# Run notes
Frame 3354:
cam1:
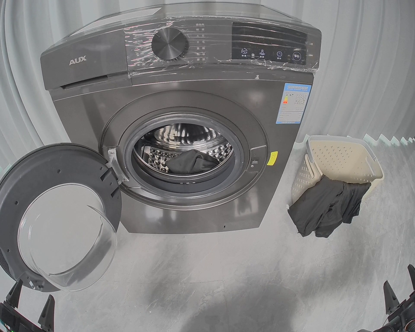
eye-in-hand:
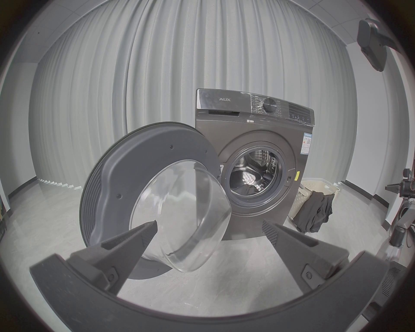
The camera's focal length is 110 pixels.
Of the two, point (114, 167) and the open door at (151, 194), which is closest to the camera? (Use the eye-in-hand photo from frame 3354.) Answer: point (114, 167)
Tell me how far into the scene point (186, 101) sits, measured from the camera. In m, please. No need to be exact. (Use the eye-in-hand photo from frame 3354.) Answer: ~0.85 m
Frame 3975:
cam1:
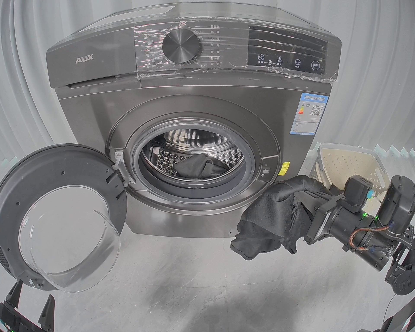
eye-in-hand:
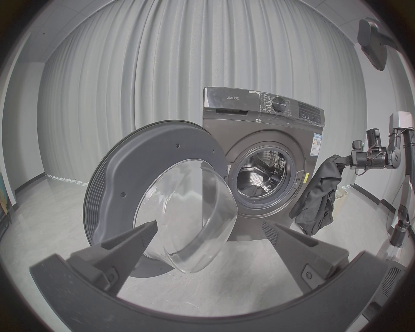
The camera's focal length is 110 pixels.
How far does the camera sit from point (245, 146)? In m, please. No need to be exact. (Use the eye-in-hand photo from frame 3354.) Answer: ~0.46 m
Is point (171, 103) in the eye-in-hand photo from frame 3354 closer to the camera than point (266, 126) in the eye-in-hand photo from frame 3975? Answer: no
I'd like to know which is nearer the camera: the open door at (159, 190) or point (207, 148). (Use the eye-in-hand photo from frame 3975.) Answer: the open door at (159, 190)
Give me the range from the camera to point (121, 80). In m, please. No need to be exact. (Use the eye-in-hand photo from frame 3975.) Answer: ~0.72 m
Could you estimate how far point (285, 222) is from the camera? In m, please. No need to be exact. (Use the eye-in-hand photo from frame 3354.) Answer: ~0.76 m
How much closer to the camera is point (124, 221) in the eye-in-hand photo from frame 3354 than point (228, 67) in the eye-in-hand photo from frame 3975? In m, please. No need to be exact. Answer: 0.57 m
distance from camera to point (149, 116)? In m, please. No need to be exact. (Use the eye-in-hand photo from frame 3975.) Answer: ~0.87 m
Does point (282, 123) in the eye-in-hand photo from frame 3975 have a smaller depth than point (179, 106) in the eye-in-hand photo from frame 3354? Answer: yes
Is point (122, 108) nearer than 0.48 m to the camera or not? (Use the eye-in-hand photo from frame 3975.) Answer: no
